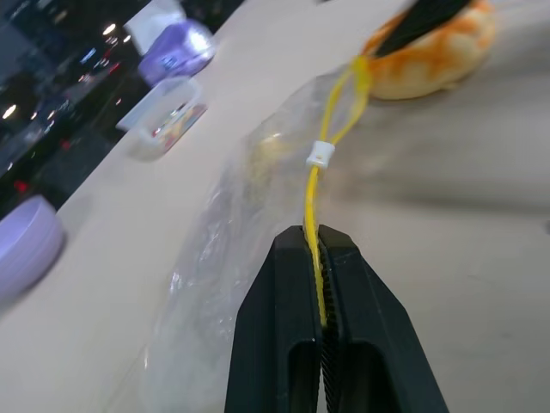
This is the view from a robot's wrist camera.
Estimate the camera's range to the point at <37, 217>. Measure in mm. Use a full sentence.

The point at <37, 217> lies at roughly 362mm from the camera.

Please tell me the depth of the point at <165, 155> as seen from the camera. Measure in mm. Use a full sentence.

The scene depth at the point at <165, 155> is 420mm.

Quick one: the point at <89, 232> nearer the lens than the point at <470, 279>?

No

How far does the camera sit from the point at <188, 147> (mm)? Use a full sentence.

The picture puts the point at <188, 147> at a depth of 398mm.

Give me the range from the camera to the point at <534, 228>. Measure in mm. Use a full sentence.

The point at <534, 228> appears at a camera distance of 146mm.

I'm wondering how far the point at <89, 232> is from the point at <165, 155>. Measure in mm. Use a full sentence.

The direct distance between the point at <165, 155> and the point at <89, 232> works out to 128mm.

What's the camera's distance to the point at <328, 231> (mm)? Use a full sentence.

Relative to the camera, the point at <328, 231> sits at a depth of 88mm.

